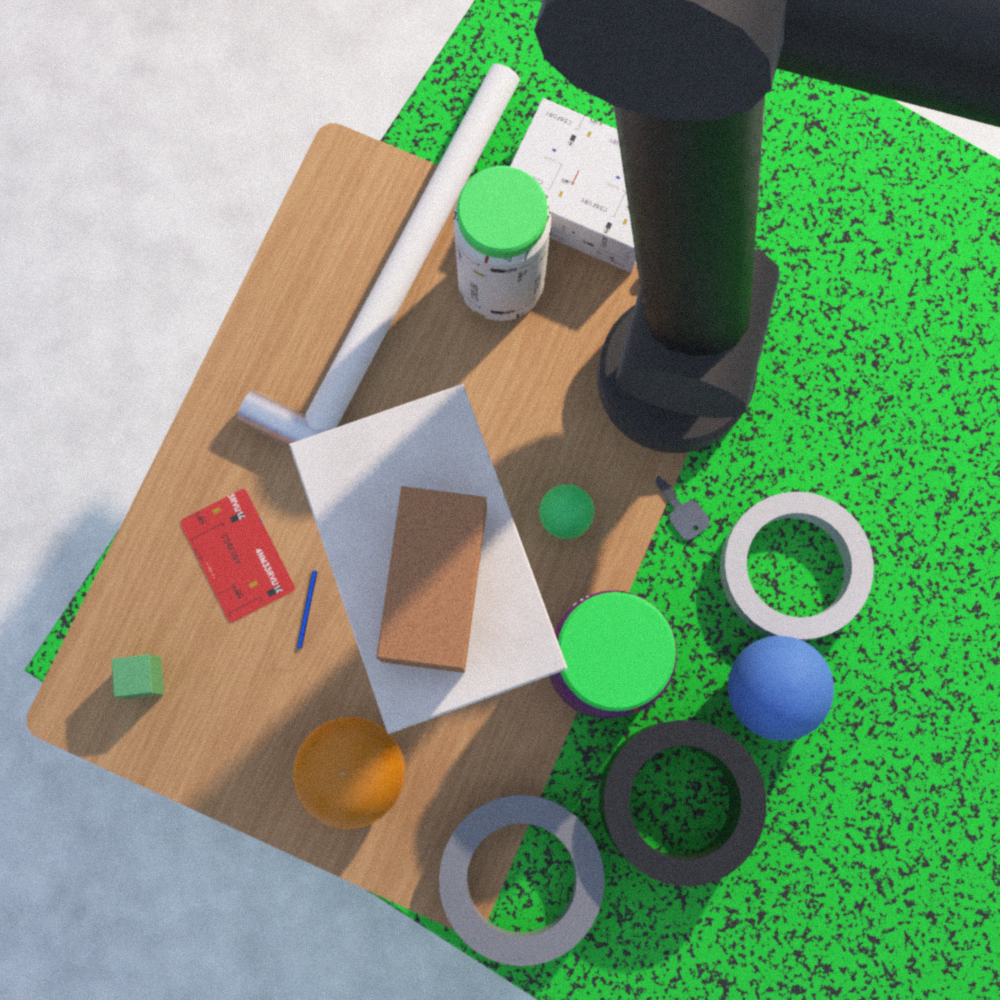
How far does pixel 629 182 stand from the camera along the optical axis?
672 millimetres

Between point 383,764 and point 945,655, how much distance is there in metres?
0.415

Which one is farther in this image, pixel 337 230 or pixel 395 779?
pixel 337 230

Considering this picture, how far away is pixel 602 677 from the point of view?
903 mm

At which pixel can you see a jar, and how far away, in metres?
(501, 242), 0.910 metres

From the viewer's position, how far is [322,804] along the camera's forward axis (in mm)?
930

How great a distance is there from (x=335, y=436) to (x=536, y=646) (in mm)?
160

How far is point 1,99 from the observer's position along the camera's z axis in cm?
176.1

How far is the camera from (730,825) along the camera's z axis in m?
0.966

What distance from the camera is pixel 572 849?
96.4 cm

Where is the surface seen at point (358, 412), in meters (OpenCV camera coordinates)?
(-0.106, -0.066, 1.042)

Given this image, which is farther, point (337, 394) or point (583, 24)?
point (337, 394)

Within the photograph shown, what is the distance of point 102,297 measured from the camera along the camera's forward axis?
1716 millimetres

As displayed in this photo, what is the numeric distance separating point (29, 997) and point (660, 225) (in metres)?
1.283

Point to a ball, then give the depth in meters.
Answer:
(780, 688), 0.936 meters

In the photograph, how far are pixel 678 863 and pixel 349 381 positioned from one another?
1.357ft

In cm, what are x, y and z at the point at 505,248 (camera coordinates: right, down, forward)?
(0.4, -16.5, 91.0)

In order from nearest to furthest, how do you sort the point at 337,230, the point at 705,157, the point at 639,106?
the point at 639,106 < the point at 705,157 < the point at 337,230

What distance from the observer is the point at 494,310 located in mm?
1025
